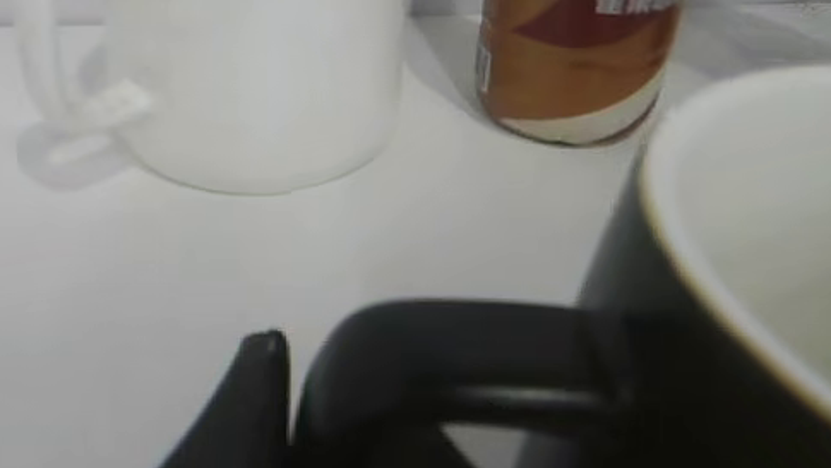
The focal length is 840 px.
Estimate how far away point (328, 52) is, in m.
0.223
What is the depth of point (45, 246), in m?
0.216
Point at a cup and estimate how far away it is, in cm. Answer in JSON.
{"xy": [247, 78], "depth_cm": 22.0}
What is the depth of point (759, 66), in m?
0.306
